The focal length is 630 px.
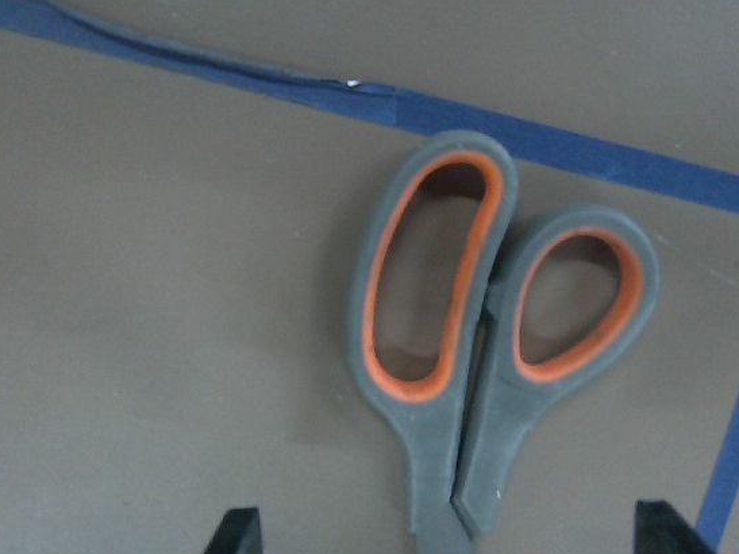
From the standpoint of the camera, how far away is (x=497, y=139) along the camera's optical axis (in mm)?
161

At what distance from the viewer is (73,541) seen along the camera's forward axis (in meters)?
0.169

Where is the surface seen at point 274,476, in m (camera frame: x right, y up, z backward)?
(-0.026, -0.054, -0.170)

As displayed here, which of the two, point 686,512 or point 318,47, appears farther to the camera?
point 686,512

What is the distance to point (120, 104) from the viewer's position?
0.504 feet

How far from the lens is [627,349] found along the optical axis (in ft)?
0.559

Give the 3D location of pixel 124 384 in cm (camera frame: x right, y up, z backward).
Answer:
(-6.3, -2.8, -16.3)

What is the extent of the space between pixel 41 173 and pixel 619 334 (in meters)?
0.152

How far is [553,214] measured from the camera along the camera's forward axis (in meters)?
0.162

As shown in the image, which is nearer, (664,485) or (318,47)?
(318,47)

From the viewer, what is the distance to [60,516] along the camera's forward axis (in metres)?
0.167

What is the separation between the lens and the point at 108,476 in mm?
167

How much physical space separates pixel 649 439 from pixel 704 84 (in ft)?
0.325

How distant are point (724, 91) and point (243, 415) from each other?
0.154m

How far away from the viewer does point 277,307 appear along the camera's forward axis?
0.163 m

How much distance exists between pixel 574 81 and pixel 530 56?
0.044 ft

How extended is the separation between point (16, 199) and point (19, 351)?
0.038 metres

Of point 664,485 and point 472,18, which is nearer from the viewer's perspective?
point 472,18

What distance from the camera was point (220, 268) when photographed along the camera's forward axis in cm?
16.1

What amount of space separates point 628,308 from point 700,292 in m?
0.025

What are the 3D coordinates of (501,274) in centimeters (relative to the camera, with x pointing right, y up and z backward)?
(3.5, 0.1, -16.3)
